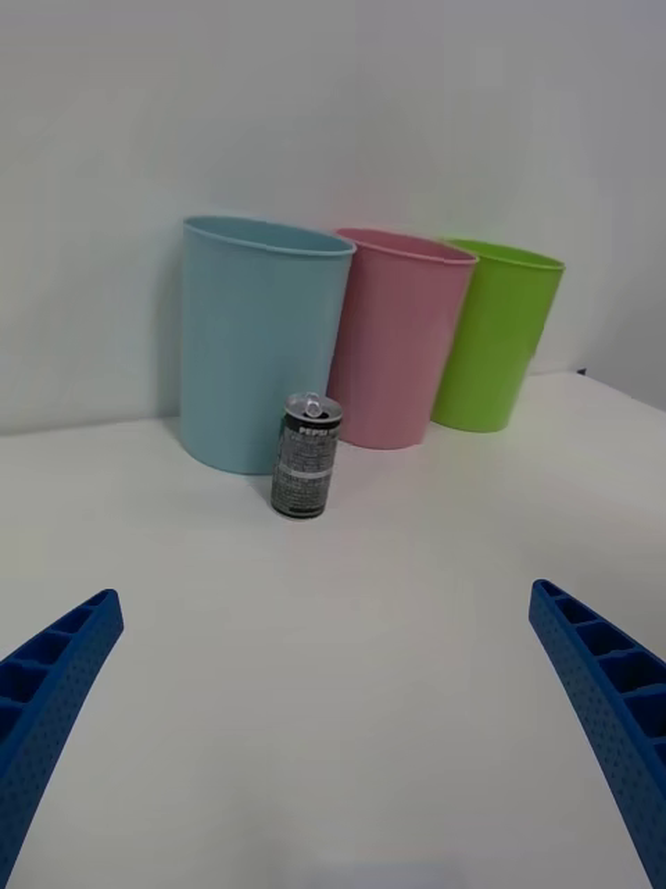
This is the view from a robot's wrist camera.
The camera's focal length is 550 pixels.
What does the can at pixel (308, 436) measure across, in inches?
Roughly 1.9 inches.
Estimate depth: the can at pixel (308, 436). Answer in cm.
Roughly 45.4 centimetres.
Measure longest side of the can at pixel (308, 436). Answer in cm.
Roughly 11.1 centimetres.
